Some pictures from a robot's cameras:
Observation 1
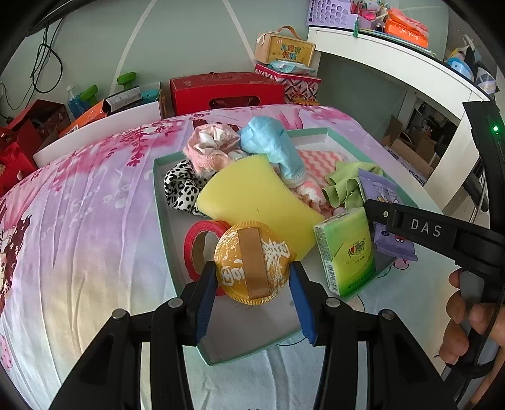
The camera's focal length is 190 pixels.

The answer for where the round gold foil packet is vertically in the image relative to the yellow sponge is down.
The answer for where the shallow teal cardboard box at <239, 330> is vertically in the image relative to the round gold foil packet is down.
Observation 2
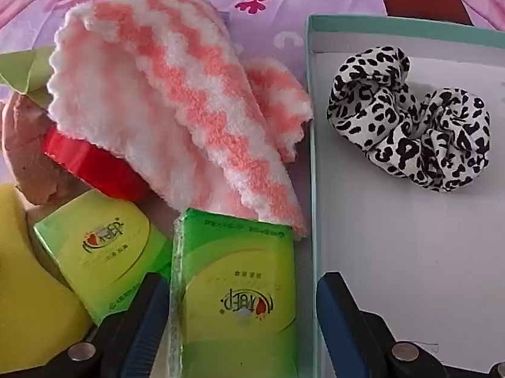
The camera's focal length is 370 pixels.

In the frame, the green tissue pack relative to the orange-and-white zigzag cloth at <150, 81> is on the right.
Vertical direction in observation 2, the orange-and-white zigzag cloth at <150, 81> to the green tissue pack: down.
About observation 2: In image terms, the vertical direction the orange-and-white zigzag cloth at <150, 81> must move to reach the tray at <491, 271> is down.
